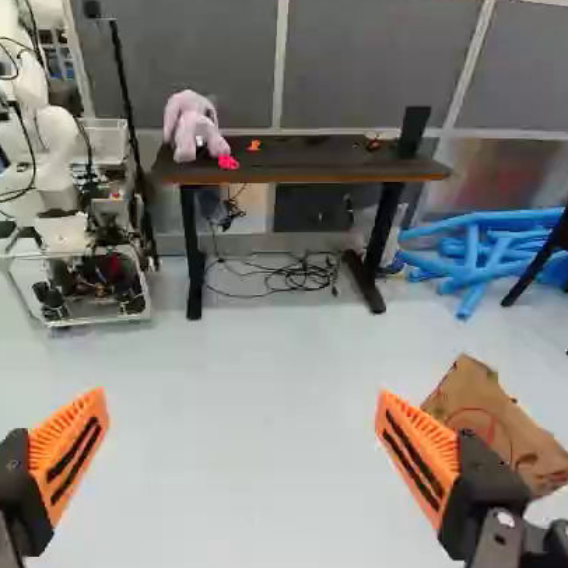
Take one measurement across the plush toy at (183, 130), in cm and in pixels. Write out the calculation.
Physical size ≈ 21.2 cm
Edges: (164, 138), (215, 118)
Apparent size = √((215 - 164)² + (138 - 118)²) = 55 px
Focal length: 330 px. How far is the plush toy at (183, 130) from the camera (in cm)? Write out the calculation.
Depth = focal length · physical size / apparent size = 330 · 21.2 / 55 = 127.2 cm
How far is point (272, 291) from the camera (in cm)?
173.0
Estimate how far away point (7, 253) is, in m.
1.22
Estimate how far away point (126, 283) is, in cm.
142.0
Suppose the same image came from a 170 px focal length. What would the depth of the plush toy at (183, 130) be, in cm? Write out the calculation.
Depth = focal length · physical size / apparent size = 170 · 21.2 / 55 = 65.5 cm
